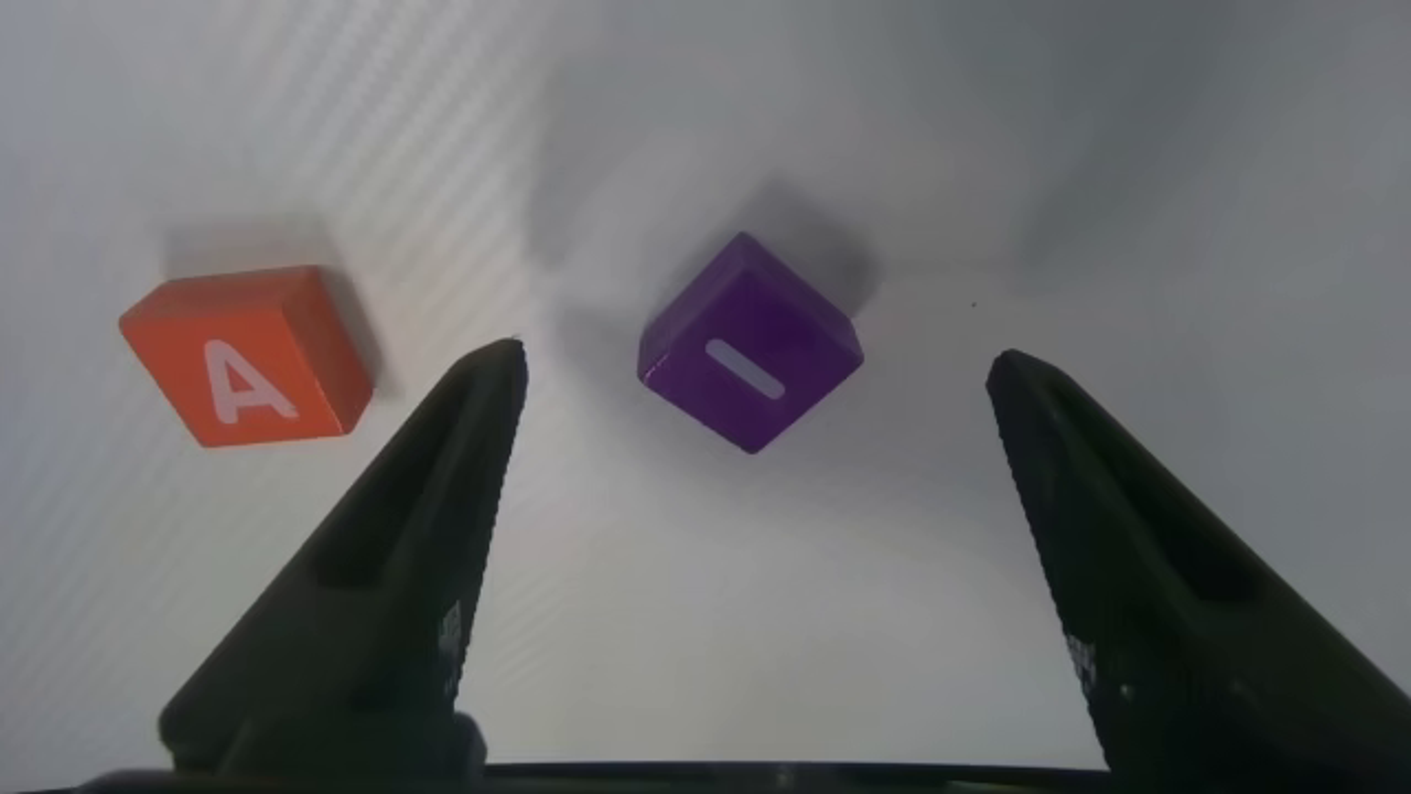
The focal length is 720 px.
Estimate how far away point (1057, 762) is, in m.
0.246
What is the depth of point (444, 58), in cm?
10.9
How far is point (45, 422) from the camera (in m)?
0.150
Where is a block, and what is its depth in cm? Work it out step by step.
Position in the image: (746, 353)
Edge pixels: (684, 291), (806, 410)
Apparent size = √((806 − 684)² + (410 − 291)²) = 170 px
Physical size ≈ 3.1 cm
Depth = focal length × physical size / apparent size = 720 × 3.1 / 170 = 13.1 cm
